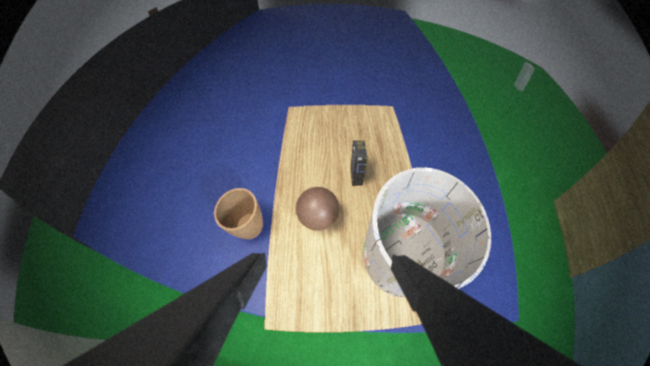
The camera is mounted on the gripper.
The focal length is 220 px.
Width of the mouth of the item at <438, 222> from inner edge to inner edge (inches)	5.5 inches
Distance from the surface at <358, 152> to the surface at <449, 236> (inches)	7.5 inches
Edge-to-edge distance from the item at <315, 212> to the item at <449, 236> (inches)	1.9 inches
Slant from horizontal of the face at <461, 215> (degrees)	88°
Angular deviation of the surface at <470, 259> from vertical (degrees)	2°
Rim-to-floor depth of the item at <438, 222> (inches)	4.5 inches
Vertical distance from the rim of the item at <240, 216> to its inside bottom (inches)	2.5 inches
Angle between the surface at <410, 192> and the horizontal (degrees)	88°
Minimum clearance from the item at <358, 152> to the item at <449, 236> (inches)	2.7 inches
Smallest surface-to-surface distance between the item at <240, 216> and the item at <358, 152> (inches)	6.2 inches
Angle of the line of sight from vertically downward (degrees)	34°
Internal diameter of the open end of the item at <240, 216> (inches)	2.4 inches
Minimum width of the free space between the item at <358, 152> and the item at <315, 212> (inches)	2.0 inches
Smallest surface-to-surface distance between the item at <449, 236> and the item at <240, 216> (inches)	6.0 inches
